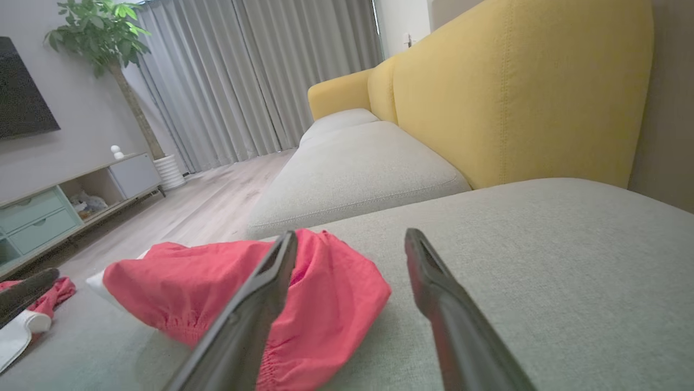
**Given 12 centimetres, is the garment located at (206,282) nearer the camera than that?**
No

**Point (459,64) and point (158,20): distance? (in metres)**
3.977 metres

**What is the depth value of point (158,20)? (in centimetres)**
301.2 centimetres

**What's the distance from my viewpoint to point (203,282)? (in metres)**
0.200 metres

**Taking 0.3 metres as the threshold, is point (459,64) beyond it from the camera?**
Yes

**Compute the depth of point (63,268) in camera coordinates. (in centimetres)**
163.8 centimetres

